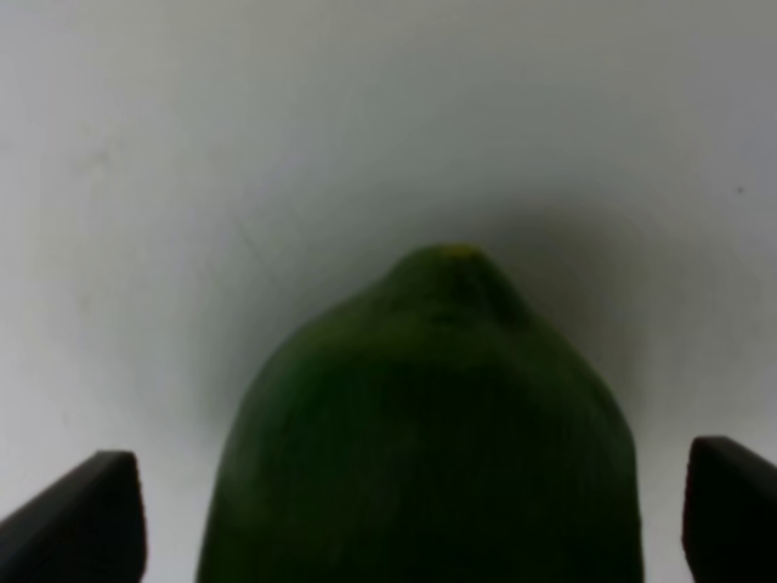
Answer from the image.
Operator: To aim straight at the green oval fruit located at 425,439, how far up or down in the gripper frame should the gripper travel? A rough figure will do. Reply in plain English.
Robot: Offset is 2 cm up.
